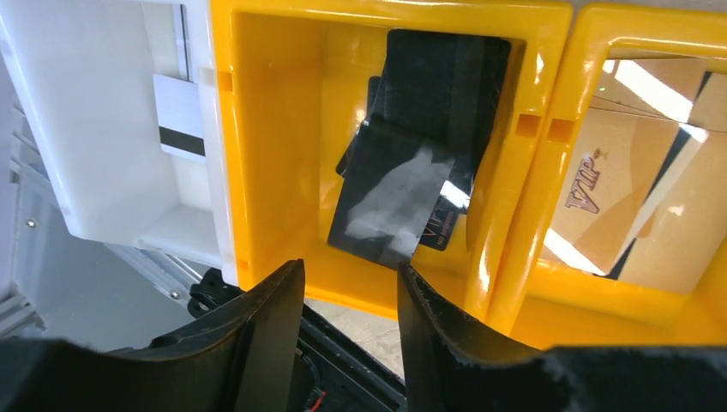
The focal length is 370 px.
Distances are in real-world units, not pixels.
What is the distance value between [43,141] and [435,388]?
0.232m

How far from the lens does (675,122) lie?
16.3 cm

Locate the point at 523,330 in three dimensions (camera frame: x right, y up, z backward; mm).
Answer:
(85, -67, -203)

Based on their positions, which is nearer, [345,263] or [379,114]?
[379,114]

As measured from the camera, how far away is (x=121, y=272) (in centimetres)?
35.7

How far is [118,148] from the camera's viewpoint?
230mm

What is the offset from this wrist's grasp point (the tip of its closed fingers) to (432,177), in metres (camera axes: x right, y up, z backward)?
(0.043, 0.042, -0.054)

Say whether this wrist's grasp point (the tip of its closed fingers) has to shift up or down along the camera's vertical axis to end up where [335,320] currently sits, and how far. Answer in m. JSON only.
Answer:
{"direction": "down", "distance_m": 0.065}

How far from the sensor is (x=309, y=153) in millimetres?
211

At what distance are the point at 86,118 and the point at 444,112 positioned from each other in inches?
7.90

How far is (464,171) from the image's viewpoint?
19.9 cm

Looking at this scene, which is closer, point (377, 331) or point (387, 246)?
point (387, 246)

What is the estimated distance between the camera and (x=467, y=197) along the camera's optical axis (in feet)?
0.674

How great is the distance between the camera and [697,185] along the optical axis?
172 millimetres

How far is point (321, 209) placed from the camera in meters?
0.244

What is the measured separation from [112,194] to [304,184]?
0.128 meters

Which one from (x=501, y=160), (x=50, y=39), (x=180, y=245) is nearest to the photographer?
(x=501, y=160)

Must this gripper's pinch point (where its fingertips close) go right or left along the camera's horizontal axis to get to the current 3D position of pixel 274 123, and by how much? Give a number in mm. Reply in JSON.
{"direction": "left", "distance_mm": 36}

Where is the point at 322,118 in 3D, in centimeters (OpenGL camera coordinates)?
(-2.7, 5.3, -21.7)

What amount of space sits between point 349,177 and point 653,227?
16.2cm

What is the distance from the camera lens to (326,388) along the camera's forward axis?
1.047 ft

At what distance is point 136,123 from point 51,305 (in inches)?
13.09

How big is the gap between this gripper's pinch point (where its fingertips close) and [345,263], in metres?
0.093

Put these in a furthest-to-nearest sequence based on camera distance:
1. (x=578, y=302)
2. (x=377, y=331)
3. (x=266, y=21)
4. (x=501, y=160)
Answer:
(x=377, y=331), (x=578, y=302), (x=266, y=21), (x=501, y=160)

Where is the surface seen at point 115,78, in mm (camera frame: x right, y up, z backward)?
(-152, 78, -218)

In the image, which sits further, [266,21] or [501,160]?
[266,21]

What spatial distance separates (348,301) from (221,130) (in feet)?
0.396
